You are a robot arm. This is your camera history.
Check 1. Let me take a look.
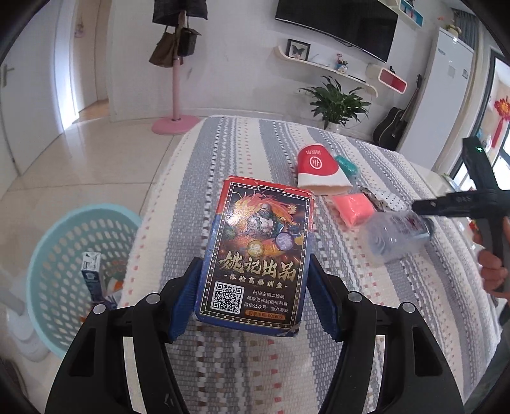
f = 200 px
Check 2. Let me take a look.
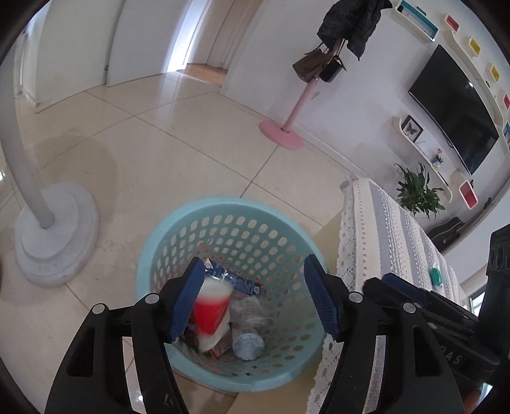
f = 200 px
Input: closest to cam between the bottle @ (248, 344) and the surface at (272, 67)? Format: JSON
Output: {"value": "bottle @ (248, 344)"}
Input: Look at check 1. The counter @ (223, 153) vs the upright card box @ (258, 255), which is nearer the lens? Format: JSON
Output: {"value": "upright card box"}
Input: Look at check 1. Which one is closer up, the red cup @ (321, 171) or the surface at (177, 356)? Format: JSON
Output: {"value": "surface at (177, 356)"}
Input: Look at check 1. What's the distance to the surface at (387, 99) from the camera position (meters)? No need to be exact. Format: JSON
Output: {"value_m": 1.42}
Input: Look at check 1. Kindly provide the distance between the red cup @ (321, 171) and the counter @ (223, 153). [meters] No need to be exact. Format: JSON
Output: {"value_m": 0.15}
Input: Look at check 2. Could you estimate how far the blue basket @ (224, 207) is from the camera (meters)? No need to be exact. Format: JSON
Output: {"value_m": 0.30}
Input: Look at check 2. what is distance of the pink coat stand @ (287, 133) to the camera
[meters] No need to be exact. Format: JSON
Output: {"value_m": 1.38}
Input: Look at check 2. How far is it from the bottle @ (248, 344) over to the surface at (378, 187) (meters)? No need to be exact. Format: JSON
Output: {"value_m": 0.47}
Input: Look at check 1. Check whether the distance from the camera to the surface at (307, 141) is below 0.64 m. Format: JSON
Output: {"value": true}
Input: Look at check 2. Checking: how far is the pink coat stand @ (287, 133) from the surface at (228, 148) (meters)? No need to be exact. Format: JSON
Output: {"value_m": 0.59}
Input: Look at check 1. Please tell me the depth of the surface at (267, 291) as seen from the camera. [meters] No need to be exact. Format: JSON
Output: {"value_m": 0.09}
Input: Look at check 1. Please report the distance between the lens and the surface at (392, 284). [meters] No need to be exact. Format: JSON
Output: {"value_m": 0.18}
